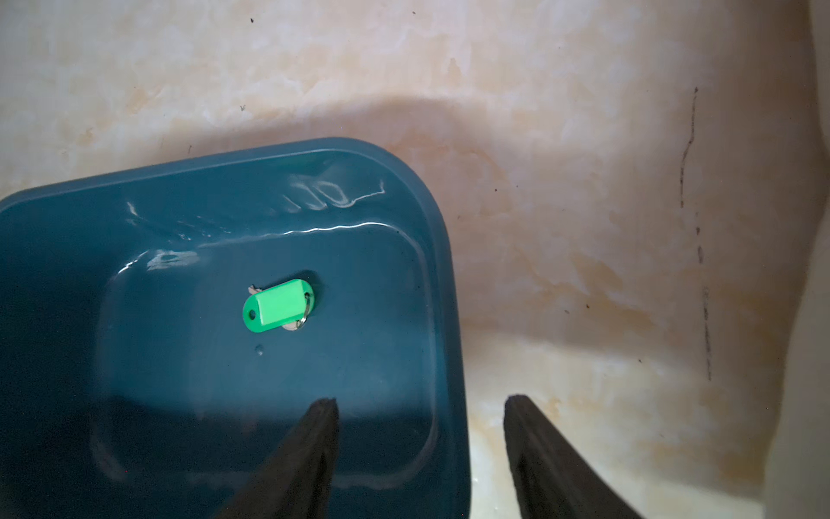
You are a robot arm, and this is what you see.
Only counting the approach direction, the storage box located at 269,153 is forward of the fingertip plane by 0.063 metres.
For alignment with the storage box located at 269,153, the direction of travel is left.
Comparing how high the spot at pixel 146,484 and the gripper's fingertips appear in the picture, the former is lower.
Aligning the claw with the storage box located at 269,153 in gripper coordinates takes 0.063 metres left and 0.069 metres up.
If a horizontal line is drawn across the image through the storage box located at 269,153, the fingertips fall below it.
